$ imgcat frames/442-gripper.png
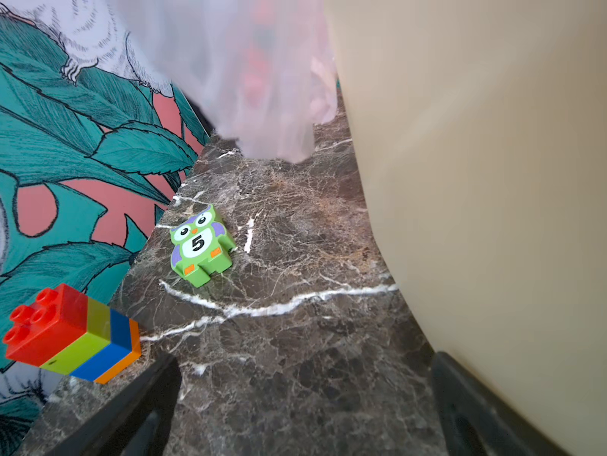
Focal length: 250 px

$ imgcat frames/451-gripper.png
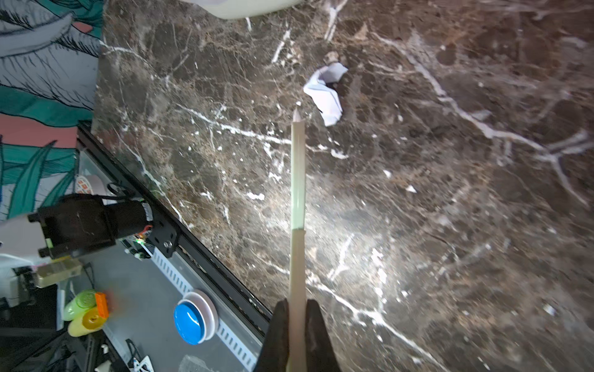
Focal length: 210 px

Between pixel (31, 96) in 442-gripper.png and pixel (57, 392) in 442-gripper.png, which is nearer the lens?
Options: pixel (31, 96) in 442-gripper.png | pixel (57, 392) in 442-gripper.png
pixel (57, 392) in 442-gripper.png

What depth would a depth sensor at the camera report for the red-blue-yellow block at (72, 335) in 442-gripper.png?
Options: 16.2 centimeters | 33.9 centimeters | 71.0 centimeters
16.2 centimeters

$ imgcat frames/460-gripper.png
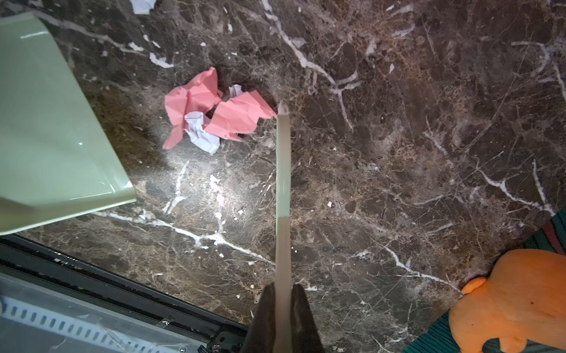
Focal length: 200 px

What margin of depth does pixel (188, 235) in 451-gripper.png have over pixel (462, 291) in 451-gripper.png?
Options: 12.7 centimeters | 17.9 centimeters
17.9 centimeters

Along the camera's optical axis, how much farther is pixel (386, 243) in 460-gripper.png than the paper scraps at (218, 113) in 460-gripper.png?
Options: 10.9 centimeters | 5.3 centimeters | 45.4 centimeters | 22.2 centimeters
10.9 centimeters

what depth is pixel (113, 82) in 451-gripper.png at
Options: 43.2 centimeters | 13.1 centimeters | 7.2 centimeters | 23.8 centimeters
43.2 centimeters

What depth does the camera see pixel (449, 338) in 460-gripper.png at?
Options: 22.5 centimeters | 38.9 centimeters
38.9 centimeters

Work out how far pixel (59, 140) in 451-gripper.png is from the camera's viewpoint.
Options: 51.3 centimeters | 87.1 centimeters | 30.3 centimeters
51.3 centimeters

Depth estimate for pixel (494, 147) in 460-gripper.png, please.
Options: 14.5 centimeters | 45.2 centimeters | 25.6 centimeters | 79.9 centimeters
25.6 centimeters

